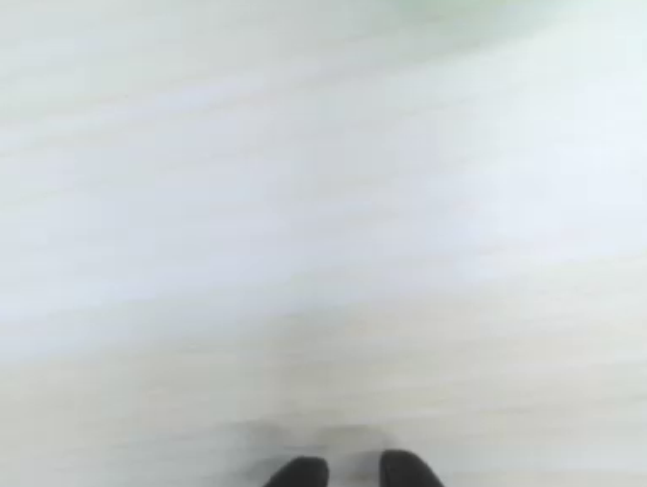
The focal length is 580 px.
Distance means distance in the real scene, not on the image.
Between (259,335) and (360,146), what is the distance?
47mm

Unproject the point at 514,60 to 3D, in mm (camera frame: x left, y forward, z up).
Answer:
(-39, 129, 37)

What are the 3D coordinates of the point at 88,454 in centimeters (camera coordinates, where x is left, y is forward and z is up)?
(5.4, 12.8, -4.9)

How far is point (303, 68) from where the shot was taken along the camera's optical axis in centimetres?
13.2

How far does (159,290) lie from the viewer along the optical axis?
13.0 centimetres

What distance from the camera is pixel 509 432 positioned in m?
0.124

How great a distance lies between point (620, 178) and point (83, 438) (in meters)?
0.129

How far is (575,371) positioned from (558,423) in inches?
0.45

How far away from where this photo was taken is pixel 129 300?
0.428 feet

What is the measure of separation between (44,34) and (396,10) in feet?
0.263

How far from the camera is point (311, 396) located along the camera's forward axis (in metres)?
0.128

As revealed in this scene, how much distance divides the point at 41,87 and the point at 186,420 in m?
0.084

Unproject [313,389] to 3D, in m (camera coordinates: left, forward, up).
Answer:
(0.002, 0.128, -0.032)

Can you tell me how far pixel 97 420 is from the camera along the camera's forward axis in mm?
129

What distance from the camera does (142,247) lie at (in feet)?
0.431

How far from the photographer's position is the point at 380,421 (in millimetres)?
127

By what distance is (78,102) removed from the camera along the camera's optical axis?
135mm

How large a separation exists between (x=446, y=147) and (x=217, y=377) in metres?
0.071
